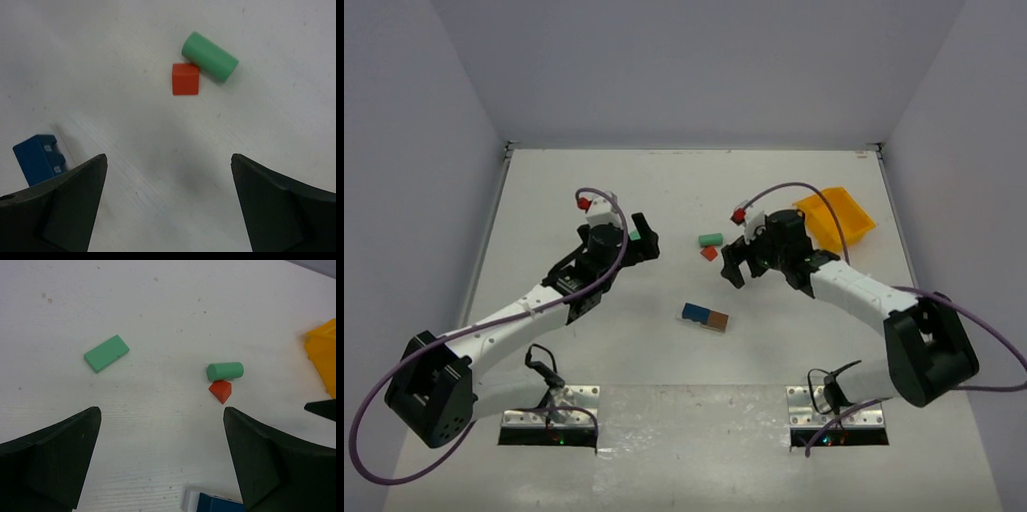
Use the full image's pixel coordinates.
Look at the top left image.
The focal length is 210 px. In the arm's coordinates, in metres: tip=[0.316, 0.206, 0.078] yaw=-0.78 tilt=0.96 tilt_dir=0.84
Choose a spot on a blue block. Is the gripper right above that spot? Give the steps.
Blue block: pixel (39, 158)
Going straight down, the gripper lands at: (176, 151)
Gap right in the picture ≈ -0.134 m
Gap up in the picture ≈ -0.008 m
Picture right, in the arm's axes = (cos(yaw), sin(yaw)) = (cos(-0.78), sin(-0.78)) = (0.711, -0.703)
Picture up, in the arm's axes = (-sin(yaw), cos(yaw)) = (0.703, 0.711)
Move = gap right × picture right + gap up × picture up = -0.134 × (0.711, -0.703) + (-0.008) × (0.703, 0.711) = (-0.101, 0.089) m
Goal = tip + move = (0.316, 0.206) + (-0.101, 0.089) = (0.215, 0.295) m
Distance to move = √((-0.101)² + 0.089²) = 0.135 m
Lined up (within 0.02 m)? 0.135 ≥ 0.02, so no
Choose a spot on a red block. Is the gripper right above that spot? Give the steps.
Red block: pixel (186, 79)
Going straight down, the gripper lands at: (176, 151)
Gap right in the picture ≈ 0.012 m
Gap up in the picture ≈ 0.078 m
Picture right, in the arm's axes = (cos(yaw), sin(yaw)) = (cos(-0.78), sin(-0.78)) = (0.711, -0.703)
Picture up, in the arm's axes = (-sin(yaw), cos(yaw)) = (0.703, 0.711)
Move = gap right × picture right + gap up × picture up = 0.012 × (0.711, -0.703) + 0.078 × (0.703, 0.711) = (0.063, 0.047) m
Goal = tip + move = (0.316, 0.206) + (0.063, 0.047) = (0.379, 0.253) m
Distance to move = √(0.063² + 0.047²) = 0.079 m
Lined up (within 0.02 m)? 0.079 ≥ 0.02, so no
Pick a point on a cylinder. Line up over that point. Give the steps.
Cylinder: pixel (210, 57)
Going straight down, the gripper lands at: (176, 151)
Gap right in the picture ≈ 0.037 m
Gap up in the picture ≈ 0.098 m
Picture right, in the arm's axes = (cos(yaw), sin(yaw)) = (cos(-0.78), sin(-0.78)) = (0.711, -0.703)
Picture up, in the arm's axes = (-sin(yaw), cos(yaw)) = (0.703, 0.711)
Move = gap right × picture right + gap up × picture up = 0.037 × (0.711, -0.703) + 0.098 × (0.703, 0.711) = (0.095, 0.044) m
Goal = tip + move = (0.316, 0.206) + (0.095, 0.044) = (0.411, 0.250) m
Distance to move = √(0.095² + 0.044²) = 0.105 m
Lined up to begin with (within 0.02 m)? 0.105 ≥ 0.02, so no
